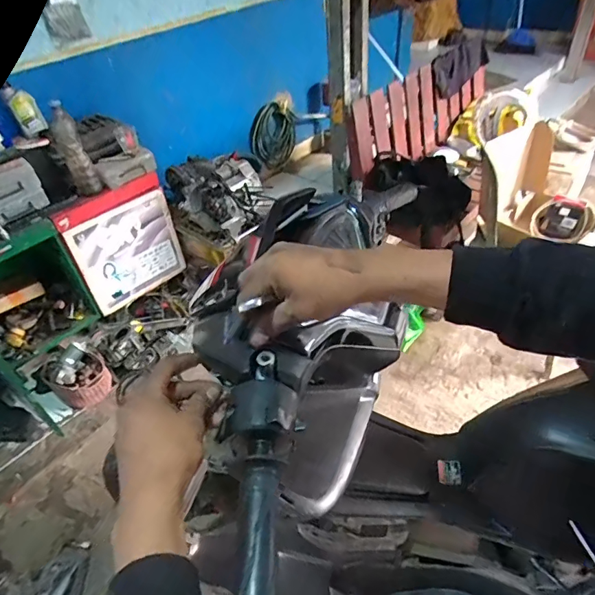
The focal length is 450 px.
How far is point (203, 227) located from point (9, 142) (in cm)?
67.4

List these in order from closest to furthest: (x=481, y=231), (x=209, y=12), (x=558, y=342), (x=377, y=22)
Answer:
(x=558, y=342), (x=481, y=231), (x=209, y=12), (x=377, y=22)

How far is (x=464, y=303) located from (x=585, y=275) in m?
0.084

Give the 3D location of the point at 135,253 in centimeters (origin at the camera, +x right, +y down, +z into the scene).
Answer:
(-61.3, -16.5, 168.3)

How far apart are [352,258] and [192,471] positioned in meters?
0.205

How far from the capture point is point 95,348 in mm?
1572

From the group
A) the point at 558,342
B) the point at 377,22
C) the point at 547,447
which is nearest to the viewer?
the point at 558,342

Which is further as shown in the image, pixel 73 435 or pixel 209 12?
pixel 209 12

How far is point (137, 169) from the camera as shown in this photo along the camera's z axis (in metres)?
1.517

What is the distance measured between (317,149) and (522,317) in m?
2.489

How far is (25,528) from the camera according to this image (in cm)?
131.1

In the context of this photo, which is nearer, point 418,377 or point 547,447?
point 547,447

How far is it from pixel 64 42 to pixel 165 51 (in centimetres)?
43.1

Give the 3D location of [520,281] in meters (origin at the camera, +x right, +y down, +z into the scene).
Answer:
(0.165, -0.012, 0.329)

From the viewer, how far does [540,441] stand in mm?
657

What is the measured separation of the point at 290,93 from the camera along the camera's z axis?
2.294 metres

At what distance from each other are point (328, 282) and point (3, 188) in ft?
4.440

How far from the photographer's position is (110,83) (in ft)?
5.857

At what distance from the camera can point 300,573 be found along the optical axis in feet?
2.234

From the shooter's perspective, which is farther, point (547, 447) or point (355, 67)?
point (355, 67)

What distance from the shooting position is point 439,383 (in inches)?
63.47

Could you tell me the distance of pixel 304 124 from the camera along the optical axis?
248.1cm

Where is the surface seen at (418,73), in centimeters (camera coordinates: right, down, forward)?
(45.5, -84.2, 167.4)
